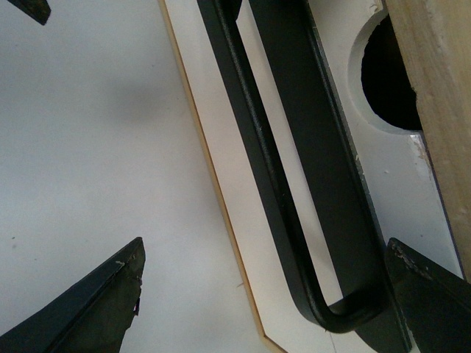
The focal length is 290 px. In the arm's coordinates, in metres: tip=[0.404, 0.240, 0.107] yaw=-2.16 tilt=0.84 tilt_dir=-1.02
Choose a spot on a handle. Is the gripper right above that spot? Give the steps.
Handle: pixel (339, 318)
Spot straight below the gripper: (160, 244)
Gap right in the image ≈ 0.035 m
Gap up in the image ≈ -0.026 m
Image right, in the arm's axes = (cos(yaw), sin(yaw)) = (cos(-2.16), sin(-2.16)) = (-0.556, -0.831)
Image up, in the arm's axes = (-sin(yaw), cos(yaw)) = (0.831, -0.556)
Move = gap right * image right + gap up * image up = 0.035 * (-0.556, -0.831) + (-0.026) * (0.831, -0.556) = (-0.041, -0.015) m
Target = tip + move = (0.404, 0.240) + (-0.041, -0.015) = (0.363, 0.225) m
Distance to move = sqrt((-0.041)^2 + (-0.015)^2) = 0.044 m
Lined up (within 0.02 m)? 0.044 >= 0.02, so no
